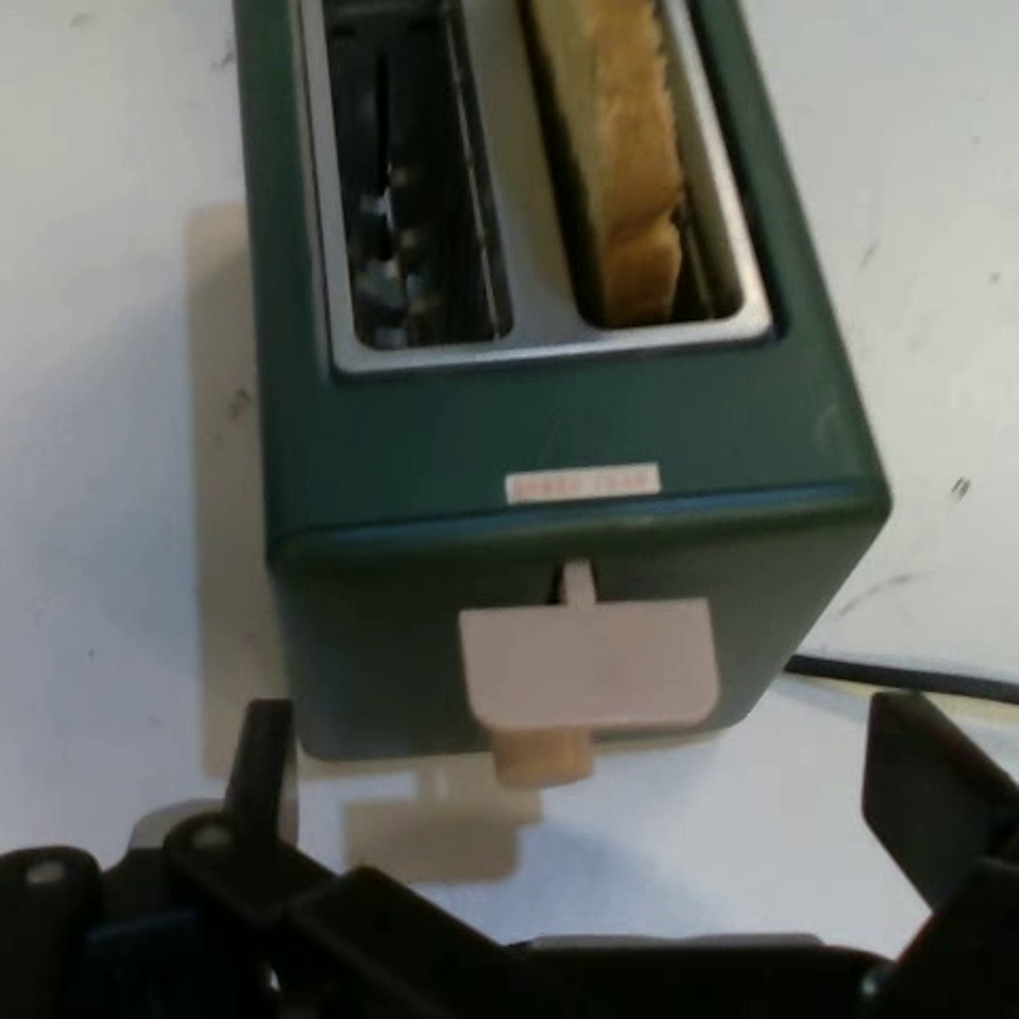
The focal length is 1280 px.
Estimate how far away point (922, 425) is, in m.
0.46
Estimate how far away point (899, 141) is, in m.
0.51
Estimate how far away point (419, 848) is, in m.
0.40
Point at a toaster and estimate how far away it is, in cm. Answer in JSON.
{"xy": [553, 470], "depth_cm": 26.3}
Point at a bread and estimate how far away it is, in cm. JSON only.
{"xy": [620, 149], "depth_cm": 25.3}
